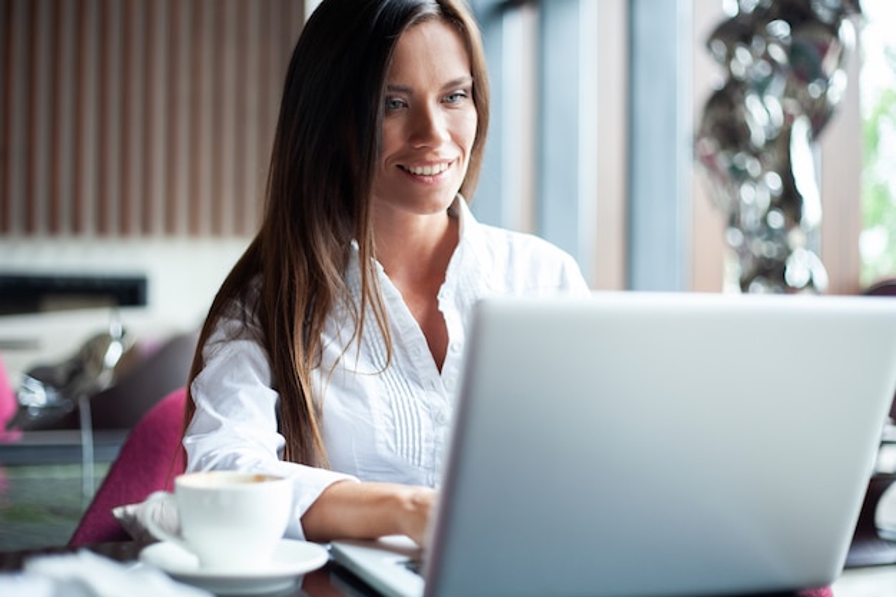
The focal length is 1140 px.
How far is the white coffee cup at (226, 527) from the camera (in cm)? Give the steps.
Endpoints: (174, 501), (292, 501)
Real size ≈ 8.5 cm
Size in the image = 292 - 174 = 118 px
Depth = focal length · real size / size in the image = 1140 · 8.5 / 118 = 82.1 cm
